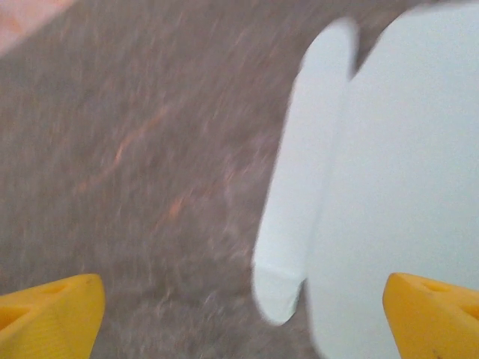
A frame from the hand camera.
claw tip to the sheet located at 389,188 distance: 12.6 cm
